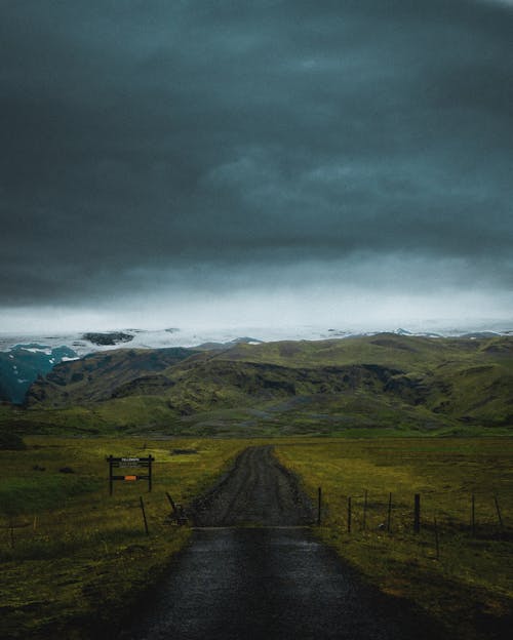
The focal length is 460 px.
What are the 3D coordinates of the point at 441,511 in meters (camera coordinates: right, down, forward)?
(16.70, 17.26, 41.78)

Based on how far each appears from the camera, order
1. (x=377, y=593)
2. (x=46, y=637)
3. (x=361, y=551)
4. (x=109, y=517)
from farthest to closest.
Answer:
(x=109, y=517) > (x=361, y=551) > (x=377, y=593) > (x=46, y=637)

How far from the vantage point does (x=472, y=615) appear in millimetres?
14133

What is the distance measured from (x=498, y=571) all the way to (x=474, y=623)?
12.1m

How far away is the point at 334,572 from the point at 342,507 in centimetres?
2275

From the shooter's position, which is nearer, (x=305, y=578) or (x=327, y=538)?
(x=305, y=578)

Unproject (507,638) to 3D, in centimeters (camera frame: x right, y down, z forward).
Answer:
(667, 847, 1231)

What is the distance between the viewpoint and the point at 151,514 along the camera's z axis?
34.3m

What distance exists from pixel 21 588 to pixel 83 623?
5848 millimetres

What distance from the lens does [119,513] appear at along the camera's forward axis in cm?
3481

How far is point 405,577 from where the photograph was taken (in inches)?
712

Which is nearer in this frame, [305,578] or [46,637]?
[46,637]

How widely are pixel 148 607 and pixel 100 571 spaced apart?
18.7ft

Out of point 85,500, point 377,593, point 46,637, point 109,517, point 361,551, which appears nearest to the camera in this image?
point 46,637

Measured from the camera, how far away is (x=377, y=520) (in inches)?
1384

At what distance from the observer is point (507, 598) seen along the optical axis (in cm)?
1655

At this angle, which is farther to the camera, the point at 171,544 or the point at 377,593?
the point at 171,544

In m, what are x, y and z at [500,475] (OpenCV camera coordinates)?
(39.42, 25.15, 74.94)

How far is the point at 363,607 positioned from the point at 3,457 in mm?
77915

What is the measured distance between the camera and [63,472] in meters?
61.7

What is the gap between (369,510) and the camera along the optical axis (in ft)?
131

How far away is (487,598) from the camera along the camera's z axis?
16.1 m

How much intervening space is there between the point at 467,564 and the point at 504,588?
5.05m
